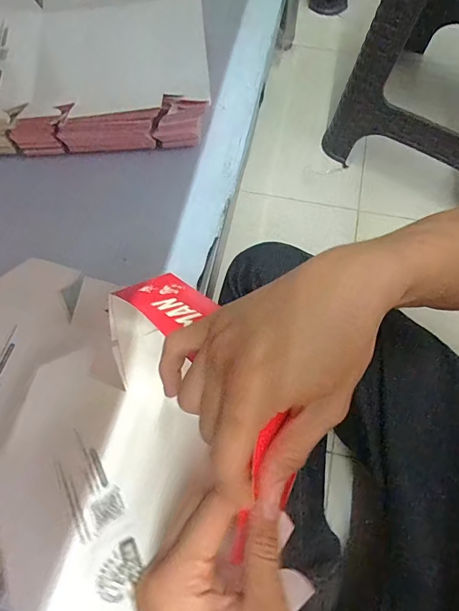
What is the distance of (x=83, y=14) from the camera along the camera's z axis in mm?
581

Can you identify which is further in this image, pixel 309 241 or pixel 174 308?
pixel 309 241

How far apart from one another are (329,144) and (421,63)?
1.016 ft

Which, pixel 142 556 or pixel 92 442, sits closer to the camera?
pixel 142 556

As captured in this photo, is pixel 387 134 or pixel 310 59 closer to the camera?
pixel 387 134

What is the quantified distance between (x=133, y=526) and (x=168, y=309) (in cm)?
16.4

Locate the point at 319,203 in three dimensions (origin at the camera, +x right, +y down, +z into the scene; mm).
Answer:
(157, -178, 686)

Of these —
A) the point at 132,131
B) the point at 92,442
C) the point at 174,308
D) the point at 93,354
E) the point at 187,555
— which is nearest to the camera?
the point at 187,555

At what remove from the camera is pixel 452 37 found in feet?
2.40

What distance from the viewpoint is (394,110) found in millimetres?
572

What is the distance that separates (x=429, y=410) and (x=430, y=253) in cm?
25.1

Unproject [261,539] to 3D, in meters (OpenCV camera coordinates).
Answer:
(0.017, 0.123, 0.222)

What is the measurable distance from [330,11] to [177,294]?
0.92 m

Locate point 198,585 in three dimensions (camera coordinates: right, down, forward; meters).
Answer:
(-0.014, 0.131, 0.199)

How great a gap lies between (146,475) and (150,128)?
1.245 ft

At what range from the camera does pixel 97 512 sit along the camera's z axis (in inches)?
12.78

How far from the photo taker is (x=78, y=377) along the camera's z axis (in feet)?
1.27

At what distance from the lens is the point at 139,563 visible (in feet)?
0.97

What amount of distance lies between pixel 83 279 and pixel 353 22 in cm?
85.7

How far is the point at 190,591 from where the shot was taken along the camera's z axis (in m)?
0.20

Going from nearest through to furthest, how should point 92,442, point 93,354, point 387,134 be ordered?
1. point 92,442
2. point 93,354
3. point 387,134

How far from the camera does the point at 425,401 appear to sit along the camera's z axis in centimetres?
44.2

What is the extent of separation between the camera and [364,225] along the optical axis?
0.70 m
